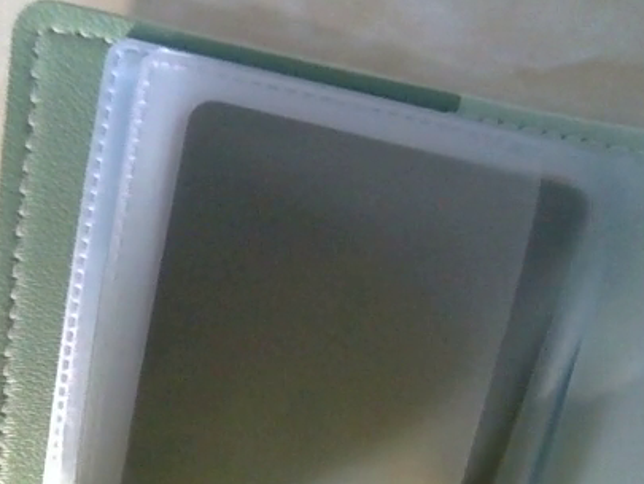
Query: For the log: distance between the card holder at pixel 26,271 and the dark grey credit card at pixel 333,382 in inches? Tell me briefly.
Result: The distance is about 1.9 inches.
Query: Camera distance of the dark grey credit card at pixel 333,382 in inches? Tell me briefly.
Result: Its depth is about 3.7 inches.
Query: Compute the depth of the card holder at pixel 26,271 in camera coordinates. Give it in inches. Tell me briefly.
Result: The card holder at pixel 26,271 sits about 3.5 inches away.
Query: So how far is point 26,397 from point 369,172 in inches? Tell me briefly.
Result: It's about 2.5 inches.
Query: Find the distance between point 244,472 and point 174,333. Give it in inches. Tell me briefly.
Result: Roughly 1.0 inches.
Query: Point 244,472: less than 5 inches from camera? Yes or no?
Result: yes
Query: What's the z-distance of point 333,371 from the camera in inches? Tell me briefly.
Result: About 3.7 inches from the camera.
